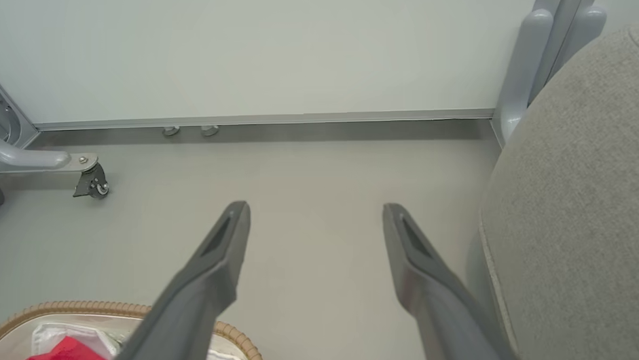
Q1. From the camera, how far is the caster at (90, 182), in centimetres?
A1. 58.8 centimetres, roughly.

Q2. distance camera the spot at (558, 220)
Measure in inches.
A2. I'd say 9.1 inches.

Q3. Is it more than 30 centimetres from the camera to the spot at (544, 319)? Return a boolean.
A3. false

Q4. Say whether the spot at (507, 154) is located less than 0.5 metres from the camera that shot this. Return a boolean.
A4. true

